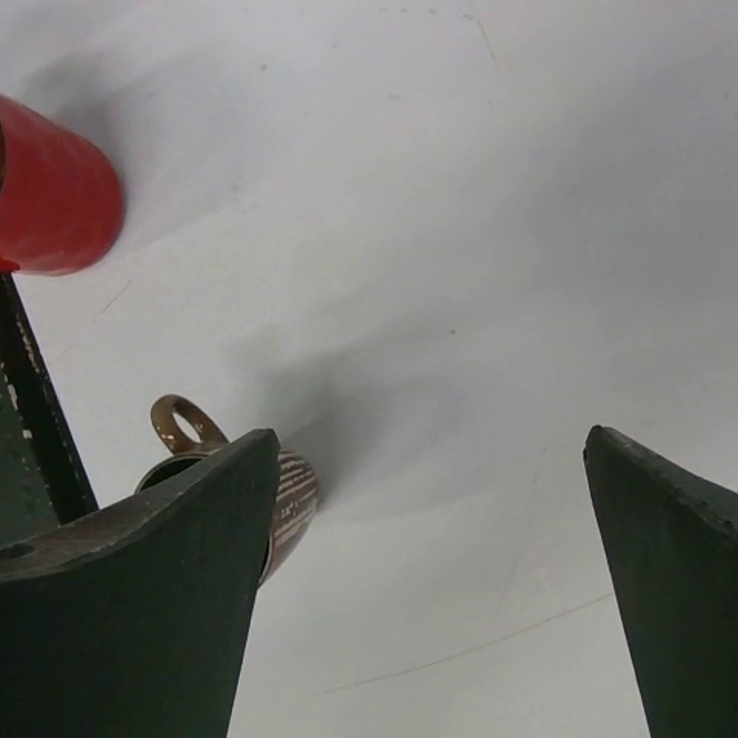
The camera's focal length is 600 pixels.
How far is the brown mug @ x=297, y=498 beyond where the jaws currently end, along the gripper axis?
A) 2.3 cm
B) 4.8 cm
B) 4.8 cm
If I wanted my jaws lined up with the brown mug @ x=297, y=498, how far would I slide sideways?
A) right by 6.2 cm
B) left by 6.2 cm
B) left by 6.2 cm
